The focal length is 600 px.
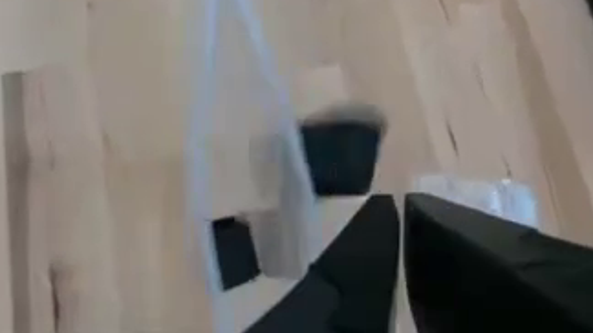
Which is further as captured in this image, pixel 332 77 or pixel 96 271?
pixel 332 77

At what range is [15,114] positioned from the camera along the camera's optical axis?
0.987ft

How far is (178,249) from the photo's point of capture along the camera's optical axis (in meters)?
0.29

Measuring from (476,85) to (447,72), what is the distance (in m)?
0.02

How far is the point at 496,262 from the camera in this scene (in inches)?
2.69

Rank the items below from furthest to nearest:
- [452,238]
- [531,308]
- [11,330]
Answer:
[11,330]
[452,238]
[531,308]

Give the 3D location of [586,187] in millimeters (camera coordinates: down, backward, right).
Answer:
(12, -338, 171)

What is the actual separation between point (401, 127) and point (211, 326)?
145 mm

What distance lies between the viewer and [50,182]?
0.966 feet

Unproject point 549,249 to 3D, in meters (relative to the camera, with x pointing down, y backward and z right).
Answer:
(0.010, -0.071, 0.031)

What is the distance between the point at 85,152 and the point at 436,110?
0.625 ft

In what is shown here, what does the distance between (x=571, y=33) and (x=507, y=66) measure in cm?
5.8

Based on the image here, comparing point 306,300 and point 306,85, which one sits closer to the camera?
point 306,300

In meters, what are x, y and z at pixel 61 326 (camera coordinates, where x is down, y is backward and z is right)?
(0.070, -0.278, -0.104)

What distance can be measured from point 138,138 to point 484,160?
189 mm

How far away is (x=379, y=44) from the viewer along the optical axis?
1.130 feet

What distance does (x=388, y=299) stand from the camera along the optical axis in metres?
0.07

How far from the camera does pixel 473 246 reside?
2.95 inches

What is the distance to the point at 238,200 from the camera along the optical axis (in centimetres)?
30.6

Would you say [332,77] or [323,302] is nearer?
[323,302]

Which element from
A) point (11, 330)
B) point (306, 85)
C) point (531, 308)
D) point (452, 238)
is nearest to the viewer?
point (531, 308)

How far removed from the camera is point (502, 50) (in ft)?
1.17

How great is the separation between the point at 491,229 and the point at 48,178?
259 mm
